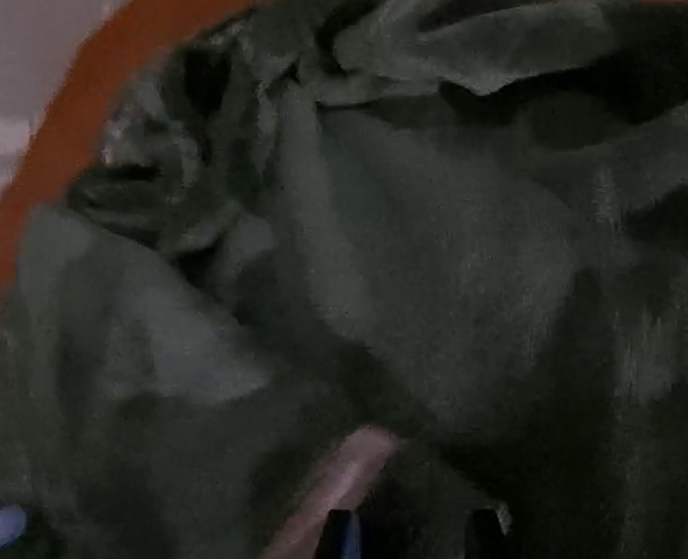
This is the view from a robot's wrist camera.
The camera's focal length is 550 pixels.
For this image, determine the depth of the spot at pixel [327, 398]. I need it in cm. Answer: ~17.4 cm
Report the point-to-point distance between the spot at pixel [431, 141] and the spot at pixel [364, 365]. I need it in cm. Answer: ~9.3 cm
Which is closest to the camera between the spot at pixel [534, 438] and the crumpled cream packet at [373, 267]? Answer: no crumpled cream packet visible
